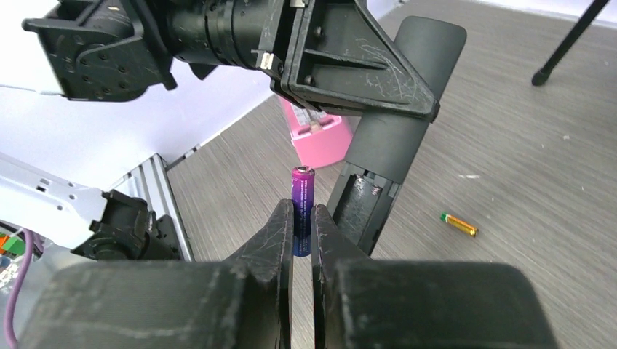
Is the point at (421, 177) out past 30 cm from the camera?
Yes
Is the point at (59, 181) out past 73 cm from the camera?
No
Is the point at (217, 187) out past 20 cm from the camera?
Yes
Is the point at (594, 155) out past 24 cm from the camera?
Yes
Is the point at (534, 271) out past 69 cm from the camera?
No
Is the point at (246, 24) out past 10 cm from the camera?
Yes
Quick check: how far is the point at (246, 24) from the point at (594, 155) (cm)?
About 40.8 cm
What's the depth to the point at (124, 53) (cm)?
About 21.9 cm
